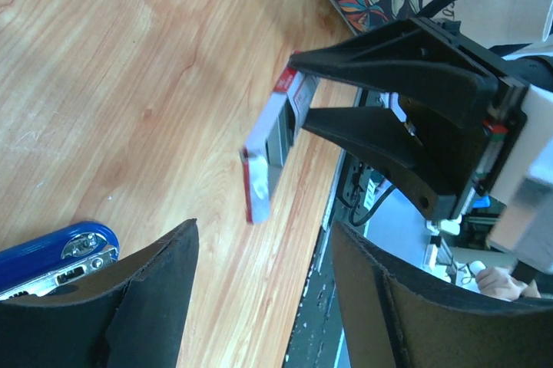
Looking at the image, is the blue stapler situated on the gripper's left or right?
=> Left
i need the depth for the blue stapler
=> 178 mm
